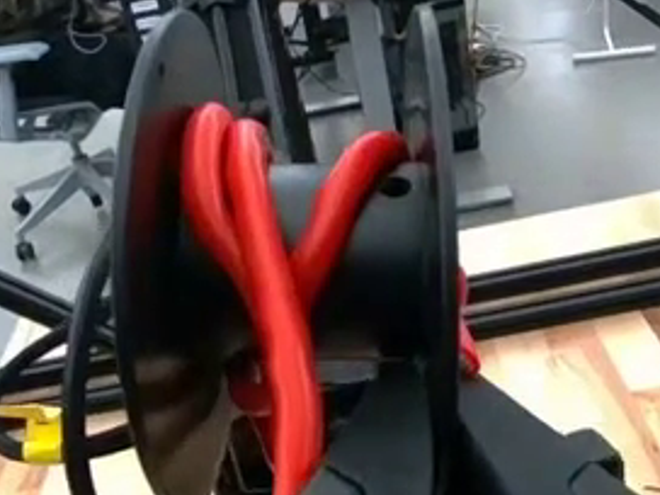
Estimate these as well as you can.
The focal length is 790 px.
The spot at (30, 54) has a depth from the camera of 237.9 centimeters.
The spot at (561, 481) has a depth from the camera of 6.9 centimeters.
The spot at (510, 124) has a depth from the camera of 292.7 centimeters.
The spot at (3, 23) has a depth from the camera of 244.7 centimeters.
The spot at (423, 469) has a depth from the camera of 7.2 centimeters.
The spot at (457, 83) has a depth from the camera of 276.3 centimeters.
